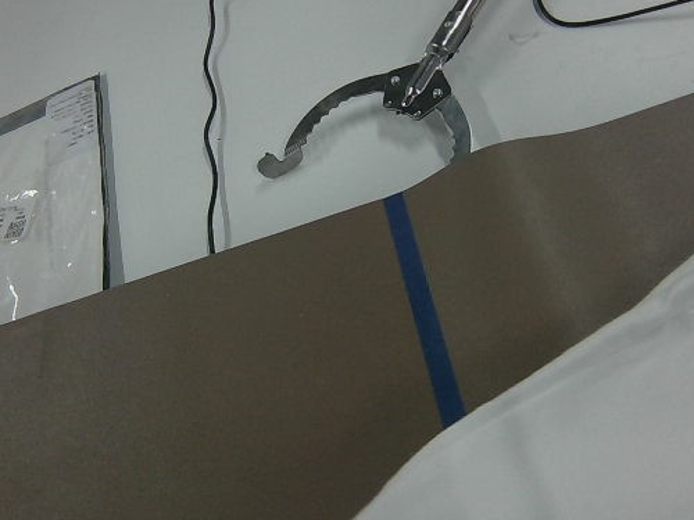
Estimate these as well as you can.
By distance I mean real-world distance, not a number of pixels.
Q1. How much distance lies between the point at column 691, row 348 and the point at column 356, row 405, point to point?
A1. About 13.0 centimetres.

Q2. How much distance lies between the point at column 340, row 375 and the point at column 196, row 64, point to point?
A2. About 39.2 centimetres.

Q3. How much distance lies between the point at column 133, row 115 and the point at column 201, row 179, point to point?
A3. About 11.4 centimetres.

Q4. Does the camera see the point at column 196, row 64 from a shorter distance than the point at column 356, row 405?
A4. No.

